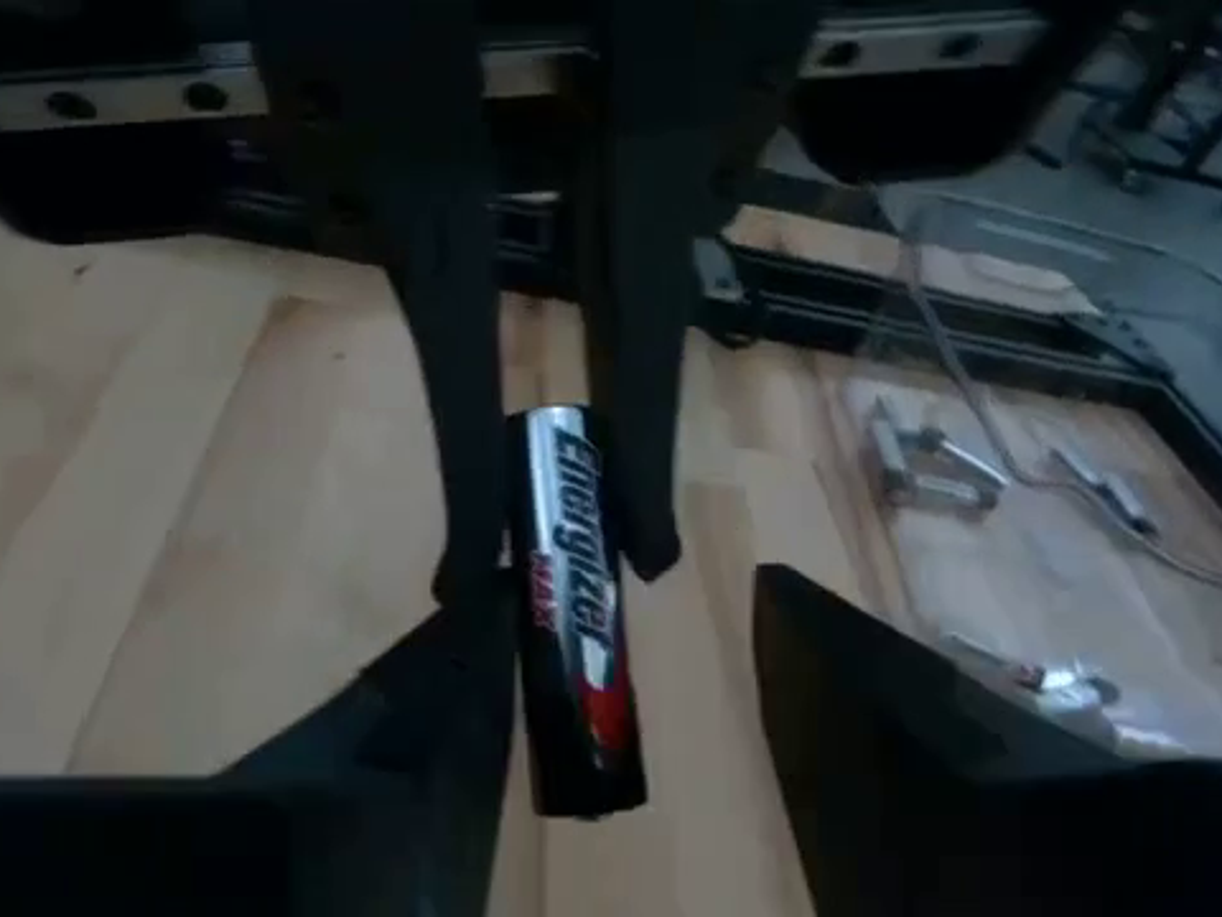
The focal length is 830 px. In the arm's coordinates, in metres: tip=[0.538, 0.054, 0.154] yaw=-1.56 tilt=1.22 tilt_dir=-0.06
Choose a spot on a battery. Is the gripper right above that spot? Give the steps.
Battery: at (563, 546)
Where the gripper would land: (620, 602)
Offset right in the image: about -0.010 m
Offset up in the image: about -0.001 m
Image right, in the arm's axes = (cos(yaw), sin(yaw)) = (cos(-1.56), sin(-1.56)) = (0.011, -1.000)
Image up, in the arm's axes = (-sin(yaw), cos(yaw)) = (1.000, 0.011)
Move = offset right * image right + offset up * image up = -0.010 * (0.011, -1.000) + (-0.001) * (1.000, 0.011) = (-0.001, 0.010) m
New position = tip + move = (0.538, 0.054) + (-0.001, 0.010) = (0.537, 0.064) m
Distance to move = sqrt((-0.001)^2 + 0.010^2) = 0.010 m
Lined up (within 0.02 m)? 0.010 < 0.02, so yes
